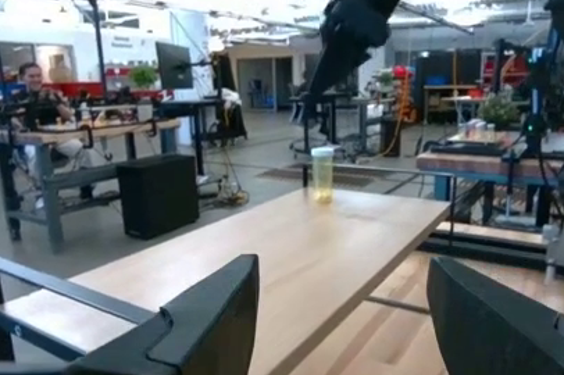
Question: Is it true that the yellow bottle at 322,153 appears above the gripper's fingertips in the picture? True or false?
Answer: true

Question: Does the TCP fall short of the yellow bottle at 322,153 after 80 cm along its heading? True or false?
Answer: false

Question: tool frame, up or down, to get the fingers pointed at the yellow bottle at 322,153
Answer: down

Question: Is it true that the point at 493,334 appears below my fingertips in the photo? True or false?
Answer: true

